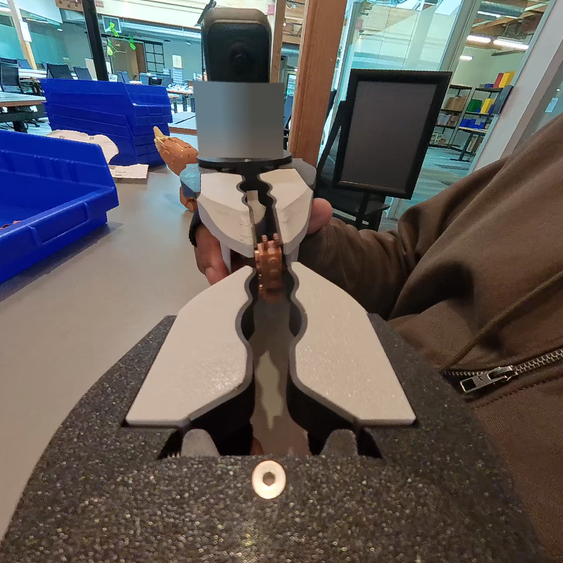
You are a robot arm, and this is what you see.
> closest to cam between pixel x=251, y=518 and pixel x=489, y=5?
Pixel x=251, y=518
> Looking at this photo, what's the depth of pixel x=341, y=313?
Approx. 10 centimeters
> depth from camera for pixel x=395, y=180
Approx. 86 centimeters
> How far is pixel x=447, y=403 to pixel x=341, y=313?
Approx. 4 centimeters
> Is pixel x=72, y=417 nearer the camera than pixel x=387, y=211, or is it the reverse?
Pixel x=72, y=417
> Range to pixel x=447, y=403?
Approx. 7 centimeters
